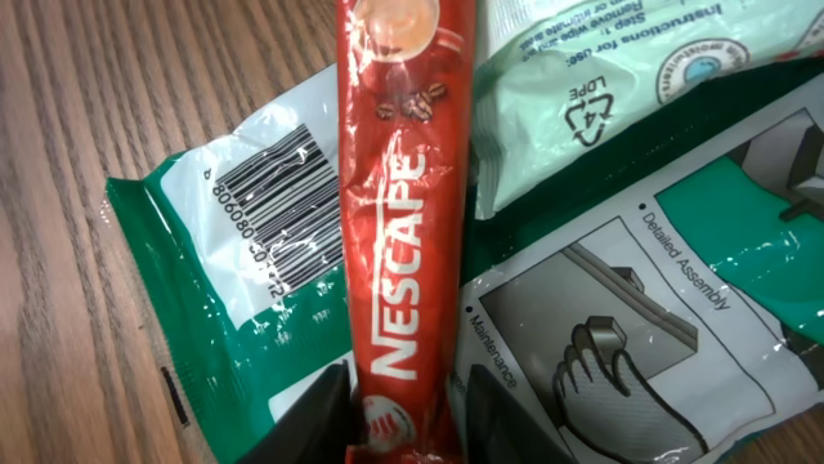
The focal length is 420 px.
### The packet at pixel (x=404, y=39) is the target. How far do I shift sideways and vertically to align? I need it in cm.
Just 0.0cm left and 7.1cm up.

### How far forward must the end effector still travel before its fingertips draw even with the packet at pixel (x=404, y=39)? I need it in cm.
Still 1.3cm.

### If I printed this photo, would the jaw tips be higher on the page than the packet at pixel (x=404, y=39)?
No.

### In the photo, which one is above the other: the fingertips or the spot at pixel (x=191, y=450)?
The fingertips appear above the spot at pixel (x=191, y=450) in the photo.

